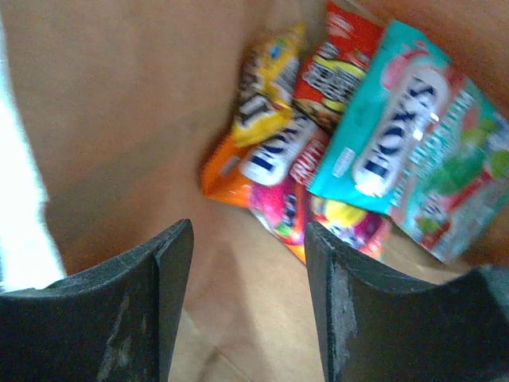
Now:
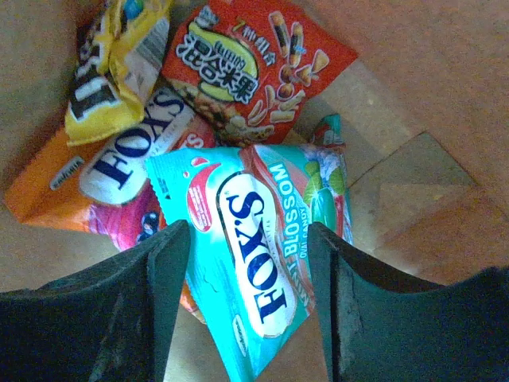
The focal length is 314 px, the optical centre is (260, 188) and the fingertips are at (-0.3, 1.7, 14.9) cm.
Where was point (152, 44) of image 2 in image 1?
[286, 76]
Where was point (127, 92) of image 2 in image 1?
[280, 104]
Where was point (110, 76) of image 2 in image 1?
[266, 94]
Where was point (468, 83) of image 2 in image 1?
out of view
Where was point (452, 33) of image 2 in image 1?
out of view
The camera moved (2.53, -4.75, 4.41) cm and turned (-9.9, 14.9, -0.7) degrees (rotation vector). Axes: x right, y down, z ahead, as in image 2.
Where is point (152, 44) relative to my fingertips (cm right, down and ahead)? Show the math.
Same point in image 1: (286, 76)
Lens distortion: small
Corrected for the turn = (286, 76) rotated by (9.9, -14.9, 0.7) degrees = (204, 8)
Parallax in x = 204 − 152 = 52 px
Pixels from centre = 204 − 260 = -56 px
Depth = (focal length × move right − pixels from centre × move ahead) ÷ parallax = (314 × 2.53 − (-56) × 4.41) ÷ 52 = (794.42 − (-246.96)) ÷ 52 = 1041.38 ÷ 52 = 20.0 cm
Right of the camera ≈ -7.0 cm
Down from the camera ≈ -9.3 cm
Offset = (right, down, depth) − fingertips = (-7.0, -9.3, 20.0) − (-0.3, 1.7, 14.9) = (-6.7, -11.0, 5.1) cm
Between the fingers? no
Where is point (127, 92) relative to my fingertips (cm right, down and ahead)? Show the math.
Same point in image 1: (280, 104)
Lens distortion: small
Corrected for the turn = (280, 104) rotated by (9.9, -14.9, 0.7) degrees = (197, 40)
Parallax in x = 197 − 127 = 70 px
Pixels from centre = 197 − 260 = -63 px
Depth = (focal length × move right − pixels from centre × move ahead) ÷ parallax = (314 × 2.53 − (-63) × 4.41) ÷ 70 = (794.42 − (-277.83)) ÷ 70 = 1072.25 ÷ 70 = 15.3 cm
Right of the camera = (x − centre x) × depth ÷ focal length = (127 − 260) × 15.3 ÷ 314 = -6.5 cm
Down from the camera = (y − centre y) × depth ÷ focal length = (92 − 188) × 15.3 ÷ 314 = -4.7 cm
Offset = (right, down, depth) − fingertips = (-6.5, -4.7, 15.3) − (-0.3, 1.7, 14.9) = (-6.2, -6.4, 0.4) cm
Between the fingers? no
